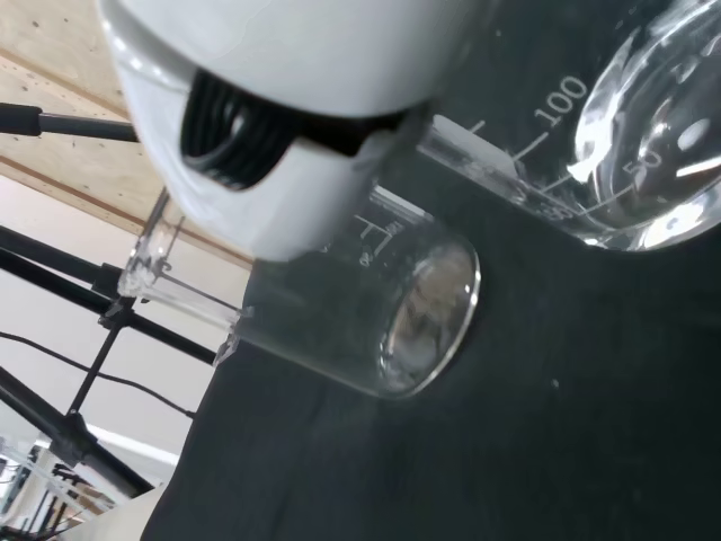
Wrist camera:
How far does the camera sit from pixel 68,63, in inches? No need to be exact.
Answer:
58in
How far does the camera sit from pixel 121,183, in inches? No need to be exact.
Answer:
70in
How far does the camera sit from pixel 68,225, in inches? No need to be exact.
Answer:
76in
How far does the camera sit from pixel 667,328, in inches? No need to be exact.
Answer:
6in
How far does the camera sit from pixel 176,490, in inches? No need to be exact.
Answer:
18in
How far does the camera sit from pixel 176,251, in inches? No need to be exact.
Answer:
8in
